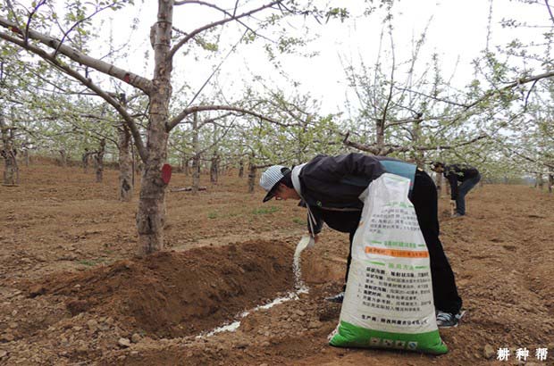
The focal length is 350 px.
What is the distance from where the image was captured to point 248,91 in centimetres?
815

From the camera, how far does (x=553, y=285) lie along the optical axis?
3.60 meters

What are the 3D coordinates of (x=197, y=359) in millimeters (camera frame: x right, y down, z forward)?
(-487, 1086, 2131)

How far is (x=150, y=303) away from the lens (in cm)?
297

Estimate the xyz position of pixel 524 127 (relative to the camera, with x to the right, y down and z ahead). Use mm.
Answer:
(3977, -896, 5555)

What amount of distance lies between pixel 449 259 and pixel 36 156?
4080 cm

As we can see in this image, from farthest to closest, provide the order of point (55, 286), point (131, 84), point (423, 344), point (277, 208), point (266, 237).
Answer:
point (277, 208)
point (266, 237)
point (131, 84)
point (55, 286)
point (423, 344)

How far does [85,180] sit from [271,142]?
17.5 meters

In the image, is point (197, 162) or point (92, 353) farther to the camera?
point (197, 162)

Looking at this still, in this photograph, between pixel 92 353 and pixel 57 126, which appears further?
pixel 57 126

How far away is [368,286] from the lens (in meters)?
2.14

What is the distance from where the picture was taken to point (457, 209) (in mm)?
8906

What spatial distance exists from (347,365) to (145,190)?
276cm

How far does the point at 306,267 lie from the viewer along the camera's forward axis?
4.63 m

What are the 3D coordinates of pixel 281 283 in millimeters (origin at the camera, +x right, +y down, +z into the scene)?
(49, 1217, 4191)

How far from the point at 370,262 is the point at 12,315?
2.72 m

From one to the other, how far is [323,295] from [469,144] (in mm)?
4100

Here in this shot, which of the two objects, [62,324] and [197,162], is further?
[197,162]

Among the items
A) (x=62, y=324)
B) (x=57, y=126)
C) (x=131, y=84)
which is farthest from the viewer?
(x=57, y=126)

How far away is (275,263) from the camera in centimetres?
441

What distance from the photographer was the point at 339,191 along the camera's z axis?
103 inches

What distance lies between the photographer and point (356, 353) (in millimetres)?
2129

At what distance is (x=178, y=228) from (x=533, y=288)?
5675mm
